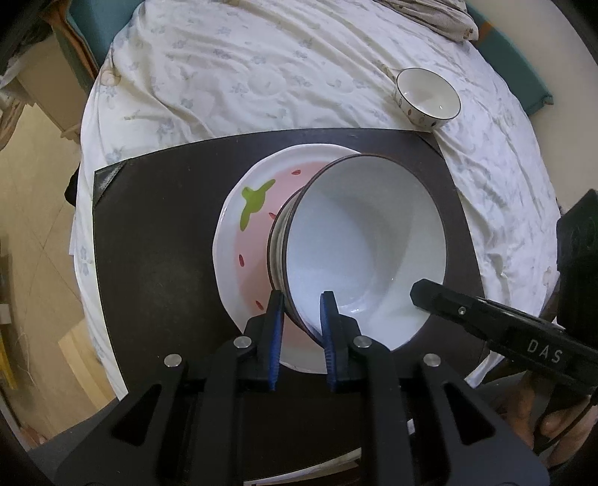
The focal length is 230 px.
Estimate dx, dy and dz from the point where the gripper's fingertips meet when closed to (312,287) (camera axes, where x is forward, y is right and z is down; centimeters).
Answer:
(0.8, 0.7, -0.6)

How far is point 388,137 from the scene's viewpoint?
0.283 m

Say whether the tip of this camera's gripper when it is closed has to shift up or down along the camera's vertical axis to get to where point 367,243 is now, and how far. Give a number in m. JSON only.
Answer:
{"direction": "up", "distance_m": 0.032}

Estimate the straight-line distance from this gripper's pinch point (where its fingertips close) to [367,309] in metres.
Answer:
0.053

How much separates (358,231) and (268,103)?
20.6 centimetres

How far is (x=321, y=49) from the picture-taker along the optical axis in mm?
291

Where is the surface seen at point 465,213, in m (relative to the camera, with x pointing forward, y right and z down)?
(0.296, 0.260, -0.042)

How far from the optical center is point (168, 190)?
20.0 cm

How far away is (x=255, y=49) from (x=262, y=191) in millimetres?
270

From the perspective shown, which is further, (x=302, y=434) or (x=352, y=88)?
(x=352, y=88)

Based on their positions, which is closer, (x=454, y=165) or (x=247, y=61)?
(x=247, y=61)

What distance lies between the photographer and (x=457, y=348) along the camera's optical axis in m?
0.248

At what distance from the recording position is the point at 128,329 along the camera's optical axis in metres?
0.166

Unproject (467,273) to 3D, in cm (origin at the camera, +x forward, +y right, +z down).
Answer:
(27.5, 24.8, 4.9)

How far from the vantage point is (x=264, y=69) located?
0.258 meters

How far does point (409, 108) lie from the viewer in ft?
0.908

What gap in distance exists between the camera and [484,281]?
0.280 metres

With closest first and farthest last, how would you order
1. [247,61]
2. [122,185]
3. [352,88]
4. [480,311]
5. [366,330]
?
[480,311], [366,330], [122,185], [247,61], [352,88]

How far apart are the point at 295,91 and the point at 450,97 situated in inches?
10.37

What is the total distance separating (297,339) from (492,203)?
390mm

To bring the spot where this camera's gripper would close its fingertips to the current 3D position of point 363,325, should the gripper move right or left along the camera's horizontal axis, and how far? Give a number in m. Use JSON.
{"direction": "right", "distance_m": 0.042}

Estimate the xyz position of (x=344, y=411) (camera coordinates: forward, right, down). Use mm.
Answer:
(203, 48, 191)

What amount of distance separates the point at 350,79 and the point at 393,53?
16.8 cm

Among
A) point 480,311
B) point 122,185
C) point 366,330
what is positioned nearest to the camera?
point 480,311

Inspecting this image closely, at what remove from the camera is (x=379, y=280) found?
15.7 centimetres

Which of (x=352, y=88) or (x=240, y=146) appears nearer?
(x=240, y=146)

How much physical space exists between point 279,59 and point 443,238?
1.077 feet
